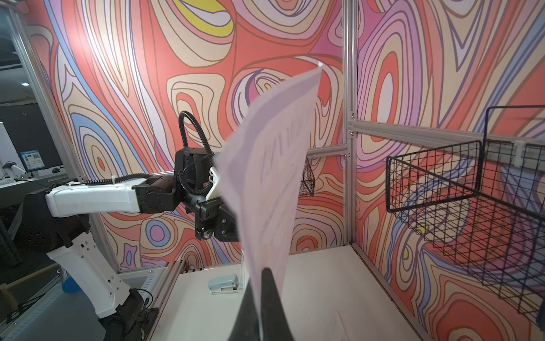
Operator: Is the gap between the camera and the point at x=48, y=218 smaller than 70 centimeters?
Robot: yes
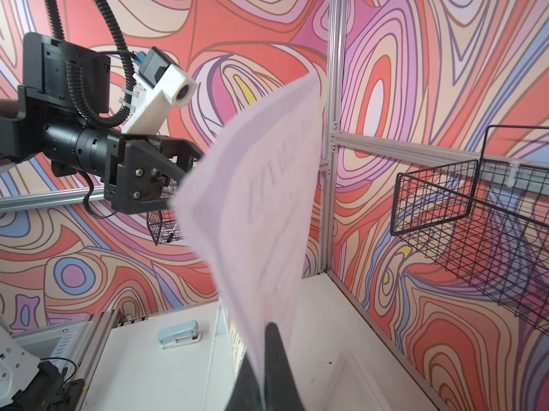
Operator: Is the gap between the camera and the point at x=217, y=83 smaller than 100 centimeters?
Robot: yes
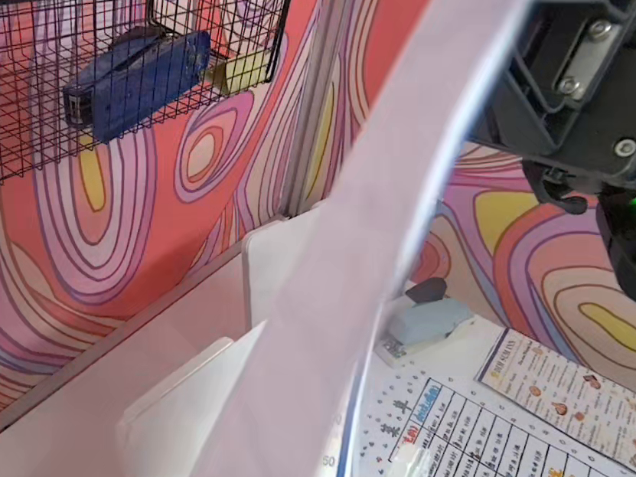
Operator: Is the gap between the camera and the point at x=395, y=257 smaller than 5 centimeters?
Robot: no
